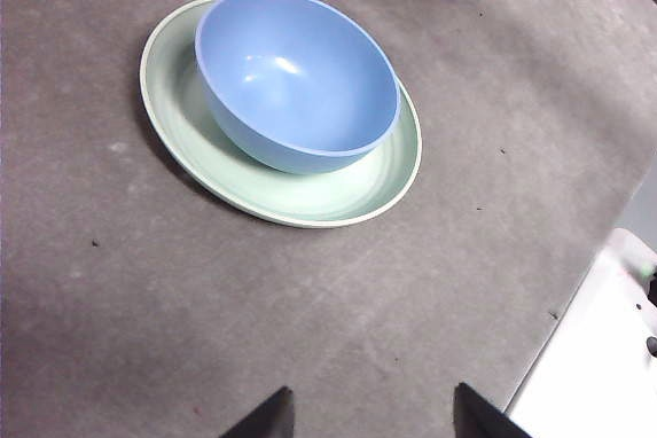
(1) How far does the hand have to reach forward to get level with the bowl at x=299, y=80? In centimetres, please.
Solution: It's 33 centimetres.
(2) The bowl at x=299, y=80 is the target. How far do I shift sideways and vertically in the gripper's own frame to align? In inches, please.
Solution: Go 2 inches to the left and 3 inches up.
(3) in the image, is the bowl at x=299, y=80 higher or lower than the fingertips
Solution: In the image, the bowl at x=299, y=80 appears higher than the fingertips.
